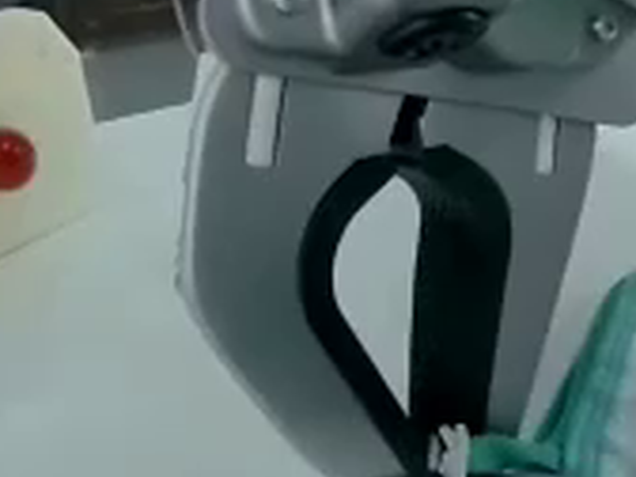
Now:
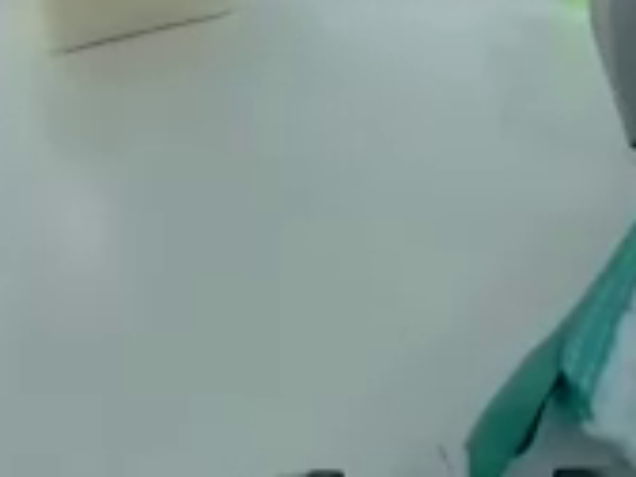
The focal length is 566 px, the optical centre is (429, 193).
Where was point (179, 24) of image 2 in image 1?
[55, 229]
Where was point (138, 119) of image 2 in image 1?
[38, 357]
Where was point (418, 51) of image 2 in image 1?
hidden
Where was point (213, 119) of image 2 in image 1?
[113, 342]
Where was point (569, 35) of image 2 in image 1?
hidden
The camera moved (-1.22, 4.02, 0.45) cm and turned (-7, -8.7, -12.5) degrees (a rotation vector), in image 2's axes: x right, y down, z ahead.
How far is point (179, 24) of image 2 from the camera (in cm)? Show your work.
In image 1: (55, 229)
Lens distortion: too large to triangulate
Estimated depth ≈ 30.0 cm
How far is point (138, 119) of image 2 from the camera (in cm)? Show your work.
In image 1: (38, 357)
Lens distortion: too large to triangulate
Estimated depth ≈ 22.5 cm
